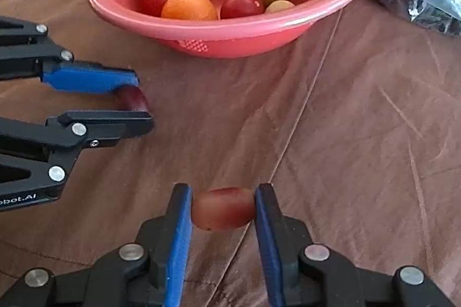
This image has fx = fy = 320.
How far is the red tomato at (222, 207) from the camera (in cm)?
12.2
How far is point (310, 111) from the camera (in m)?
0.180
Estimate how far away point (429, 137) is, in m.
0.161
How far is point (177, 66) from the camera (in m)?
0.210
